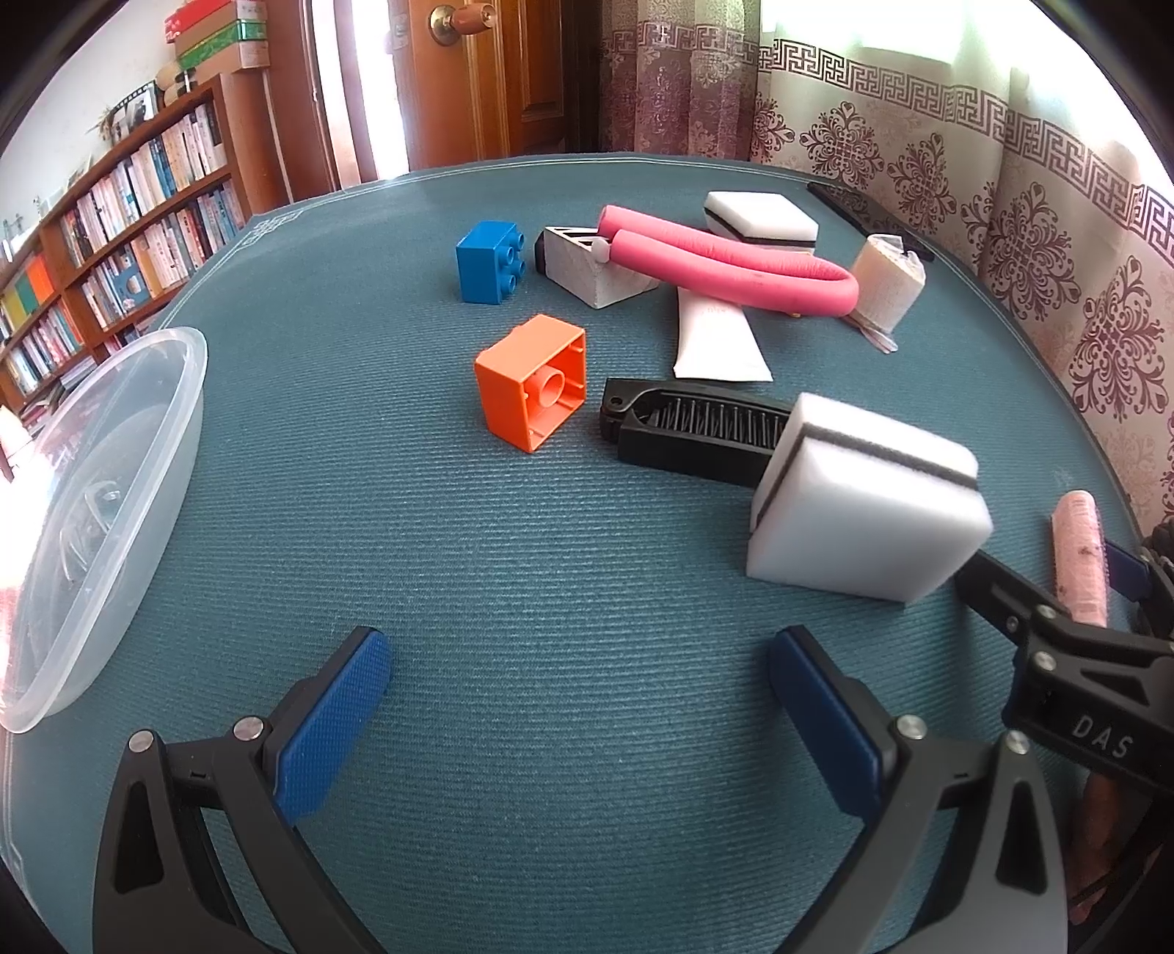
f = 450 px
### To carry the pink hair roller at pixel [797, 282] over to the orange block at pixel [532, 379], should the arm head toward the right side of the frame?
No

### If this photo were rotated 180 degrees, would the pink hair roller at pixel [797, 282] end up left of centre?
Yes

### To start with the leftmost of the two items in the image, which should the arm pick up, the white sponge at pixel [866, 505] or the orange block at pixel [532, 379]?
The orange block

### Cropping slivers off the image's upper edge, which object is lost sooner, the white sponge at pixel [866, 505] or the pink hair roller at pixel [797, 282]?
The pink hair roller

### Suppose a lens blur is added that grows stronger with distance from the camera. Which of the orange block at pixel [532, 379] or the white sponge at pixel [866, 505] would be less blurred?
The white sponge

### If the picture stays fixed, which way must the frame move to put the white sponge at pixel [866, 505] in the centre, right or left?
Right

